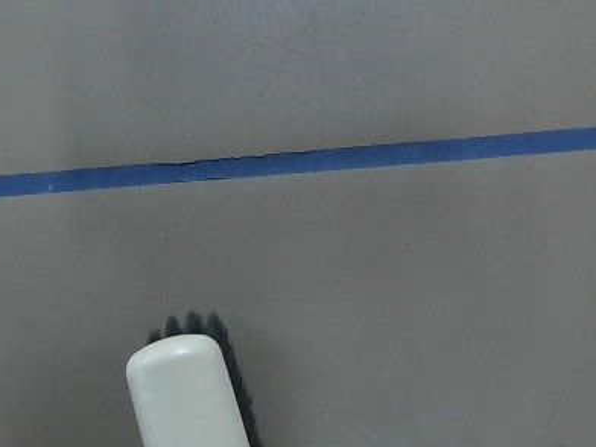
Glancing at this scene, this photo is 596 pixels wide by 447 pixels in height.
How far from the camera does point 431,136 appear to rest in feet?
1.065

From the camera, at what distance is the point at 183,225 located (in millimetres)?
323

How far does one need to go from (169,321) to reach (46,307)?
58mm

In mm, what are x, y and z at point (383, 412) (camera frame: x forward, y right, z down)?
(320, 39, 87)

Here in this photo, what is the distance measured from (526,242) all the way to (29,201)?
0.753 ft

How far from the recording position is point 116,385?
1.054 ft

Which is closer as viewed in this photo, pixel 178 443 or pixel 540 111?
pixel 178 443

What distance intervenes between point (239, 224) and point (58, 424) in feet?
0.415

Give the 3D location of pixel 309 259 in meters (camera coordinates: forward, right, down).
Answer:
(0.323, 0.005, 0.016)

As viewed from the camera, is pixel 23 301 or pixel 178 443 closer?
pixel 178 443

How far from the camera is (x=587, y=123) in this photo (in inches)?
12.77

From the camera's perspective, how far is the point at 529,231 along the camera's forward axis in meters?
0.323

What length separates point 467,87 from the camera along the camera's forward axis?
1.067 ft

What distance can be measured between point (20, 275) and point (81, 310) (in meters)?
0.033

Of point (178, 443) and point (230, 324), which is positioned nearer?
point (178, 443)

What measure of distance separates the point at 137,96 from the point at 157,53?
2.2 centimetres

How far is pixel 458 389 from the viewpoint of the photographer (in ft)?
1.051

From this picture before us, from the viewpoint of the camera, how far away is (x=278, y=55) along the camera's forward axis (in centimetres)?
32.6

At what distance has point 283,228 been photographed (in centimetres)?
32.3

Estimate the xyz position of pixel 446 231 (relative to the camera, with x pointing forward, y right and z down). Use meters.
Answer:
(0.323, 0.067, 0.004)

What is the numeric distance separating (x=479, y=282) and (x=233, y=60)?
15.2 cm
